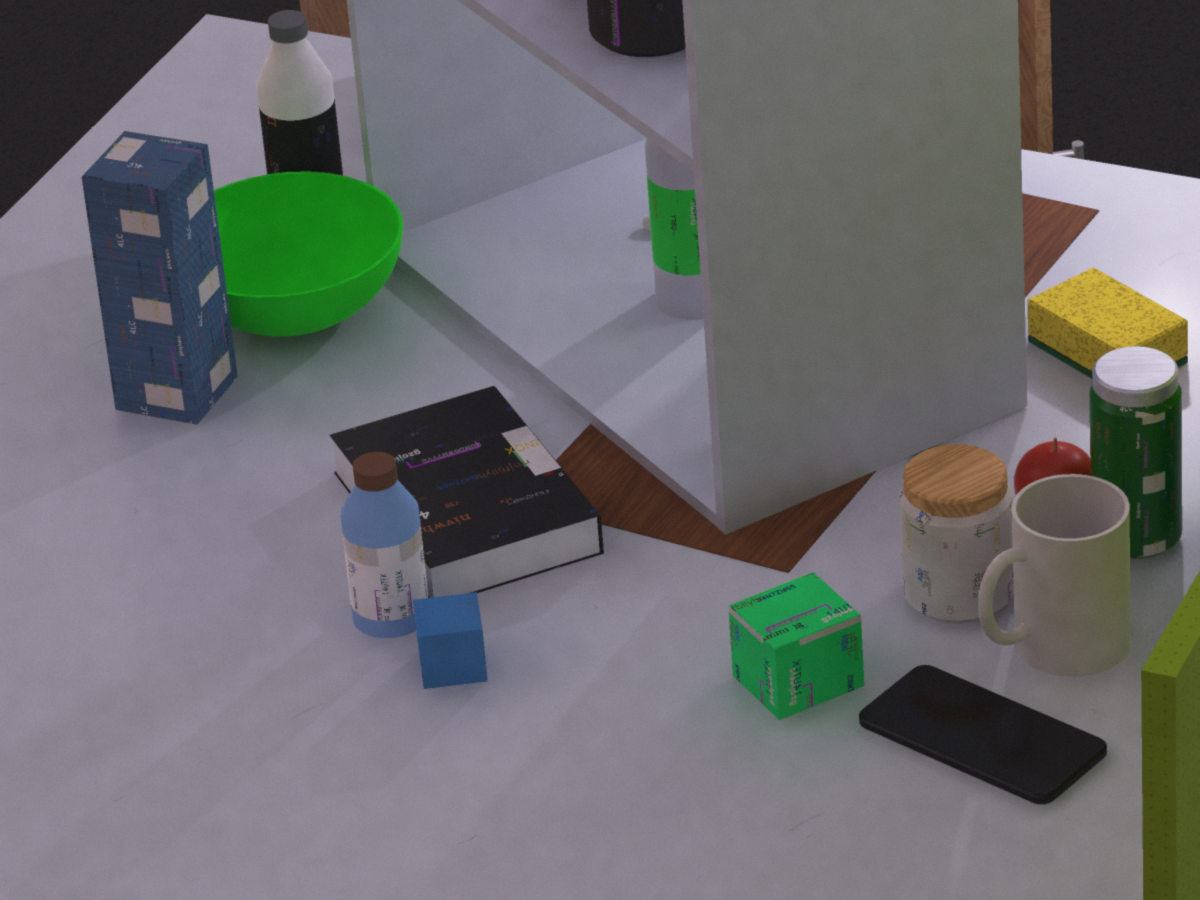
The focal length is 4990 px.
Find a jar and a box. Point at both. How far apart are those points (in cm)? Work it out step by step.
Jar: at (954, 530), depth ≈ 341.9 cm
Box: at (796, 645), depth ≈ 336.4 cm
Offset across the image ≈ 13.4 cm
Depth offset = 341.9 - 336.4 = 5.5 cm
Distance = √(offset across the image² + depth offset²) = √(13.4² + 5.5²) = 14.5 cm
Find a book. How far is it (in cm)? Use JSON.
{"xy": [479, 492], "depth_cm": 358.2}
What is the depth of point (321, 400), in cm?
375.9
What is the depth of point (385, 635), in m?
3.499
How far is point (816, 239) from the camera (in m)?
3.494
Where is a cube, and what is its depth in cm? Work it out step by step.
Position in the image: (450, 640)
Edges: (445, 596), (455, 684)
Size in the image = √((455 - 445)² + (684 - 596)²) = 89 px
True size ≈ 6.1 cm
Depth = focal length × true size / size in the image = 4990 × 6.1 / 89 = 342.0 cm
